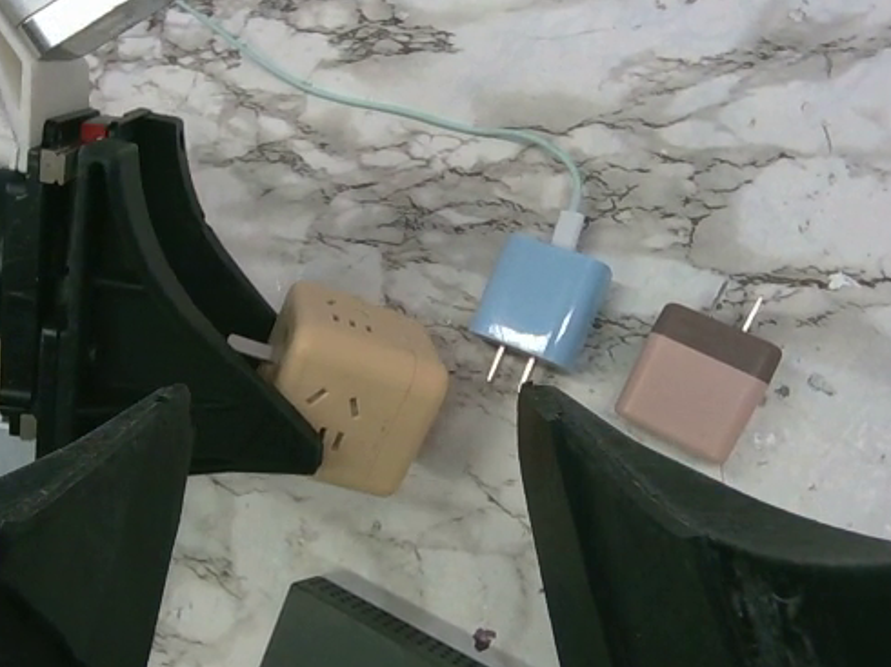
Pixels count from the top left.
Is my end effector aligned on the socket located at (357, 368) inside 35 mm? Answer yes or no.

No

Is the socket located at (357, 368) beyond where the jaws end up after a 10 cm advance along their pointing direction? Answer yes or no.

No

